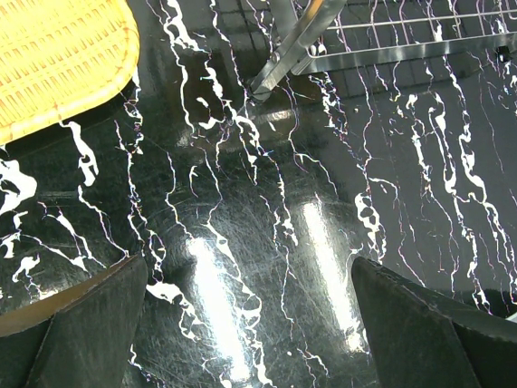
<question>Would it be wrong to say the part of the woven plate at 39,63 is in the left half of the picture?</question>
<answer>no</answer>
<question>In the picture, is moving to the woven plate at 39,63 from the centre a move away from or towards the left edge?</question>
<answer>towards</answer>
